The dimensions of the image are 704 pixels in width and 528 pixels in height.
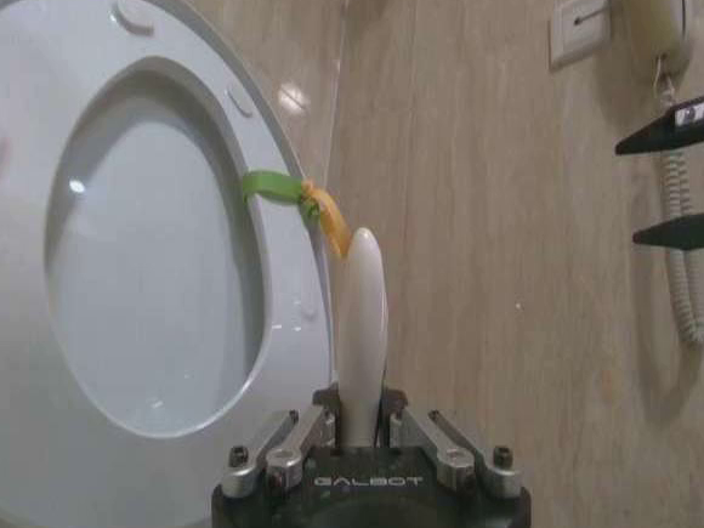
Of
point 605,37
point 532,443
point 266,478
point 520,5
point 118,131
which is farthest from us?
point 520,5

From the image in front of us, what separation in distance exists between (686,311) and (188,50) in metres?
0.65

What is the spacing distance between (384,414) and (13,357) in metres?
0.25

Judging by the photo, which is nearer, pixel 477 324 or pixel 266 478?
pixel 266 478

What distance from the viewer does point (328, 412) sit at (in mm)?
170

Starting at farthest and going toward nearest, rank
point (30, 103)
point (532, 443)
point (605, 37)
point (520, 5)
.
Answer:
point (520, 5) > point (605, 37) > point (532, 443) > point (30, 103)

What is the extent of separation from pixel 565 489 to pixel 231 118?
55.9 cm

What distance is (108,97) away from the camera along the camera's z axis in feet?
1.30

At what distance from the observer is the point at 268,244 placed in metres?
0.44

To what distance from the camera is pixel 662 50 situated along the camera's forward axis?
21.95 inches

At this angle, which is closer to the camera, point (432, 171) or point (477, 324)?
point (477, 324)

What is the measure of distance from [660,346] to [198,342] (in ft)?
1.82

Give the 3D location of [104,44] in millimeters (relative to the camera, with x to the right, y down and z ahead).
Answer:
(-241, -160, 378)

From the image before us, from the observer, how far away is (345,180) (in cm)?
100.2

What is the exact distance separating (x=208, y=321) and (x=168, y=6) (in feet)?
1.03

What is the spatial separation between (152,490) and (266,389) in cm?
11.7

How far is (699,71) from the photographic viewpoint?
1.796 ft

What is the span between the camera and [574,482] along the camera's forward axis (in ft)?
1.68

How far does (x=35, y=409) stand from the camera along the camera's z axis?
0.856 feet

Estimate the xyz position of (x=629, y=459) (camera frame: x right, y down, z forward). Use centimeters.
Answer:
(34.0, 18.0, 48.0)

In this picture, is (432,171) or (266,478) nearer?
(266,478)

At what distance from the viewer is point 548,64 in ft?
2.31

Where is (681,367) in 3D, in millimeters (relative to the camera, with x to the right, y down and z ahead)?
(393, 93, 471)
